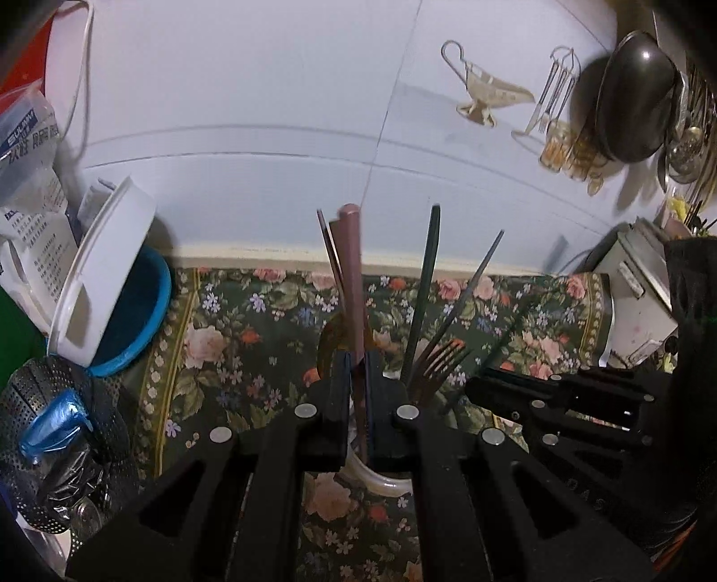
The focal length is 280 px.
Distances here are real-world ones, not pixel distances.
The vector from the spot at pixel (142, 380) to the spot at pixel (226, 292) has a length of 157 mm.
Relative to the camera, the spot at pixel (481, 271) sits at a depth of 413 mm.
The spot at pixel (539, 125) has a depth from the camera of 244 mm.
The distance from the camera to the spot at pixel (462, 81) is 207 mm.
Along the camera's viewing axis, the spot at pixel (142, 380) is 213 mm out.
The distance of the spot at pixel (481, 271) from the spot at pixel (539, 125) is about 246 mm.
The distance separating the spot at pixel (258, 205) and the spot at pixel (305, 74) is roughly 154 mm.
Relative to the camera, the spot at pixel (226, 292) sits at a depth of 326 mm.
